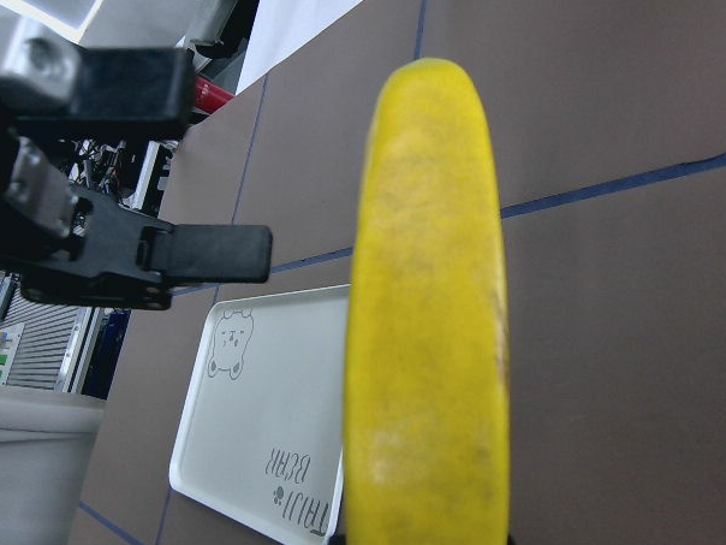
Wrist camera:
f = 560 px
Need the farther of the spot at pixel (278, 21) and the spot at pixel (590, 307) from the camera.

The spot at pixel (278, 21).

What is the direct line distance between the spot at pixel (665, 410) and the spot at pixel (450, 371)? Use centimeters.

About 28.3 centimetres.

From this vantage point, how far off is the spot at pixel (161, 489)? Use centimeters.

About 82.0 centimetres.

